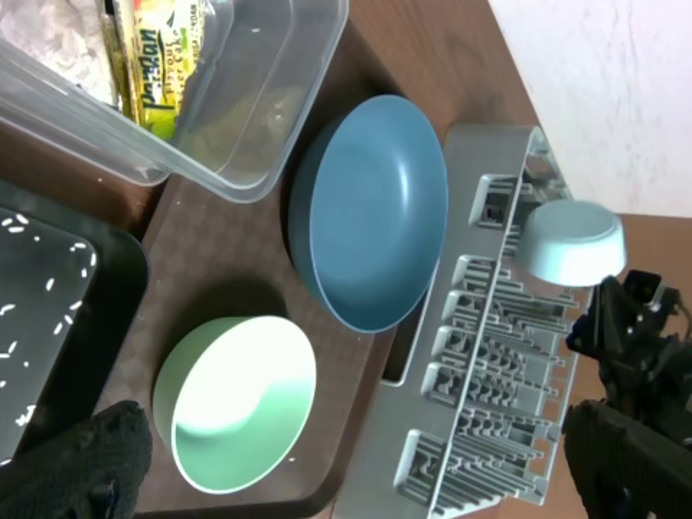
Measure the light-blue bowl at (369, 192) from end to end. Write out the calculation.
Physical size ≈ 19.5 cm
Endpoints: (351, 327), (384, 96)
Size in the image = √((384 - 351)² + (327 - 96)²) = 233 px
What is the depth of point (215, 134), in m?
0.269
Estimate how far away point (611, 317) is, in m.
0.491
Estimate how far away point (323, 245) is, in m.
0.412
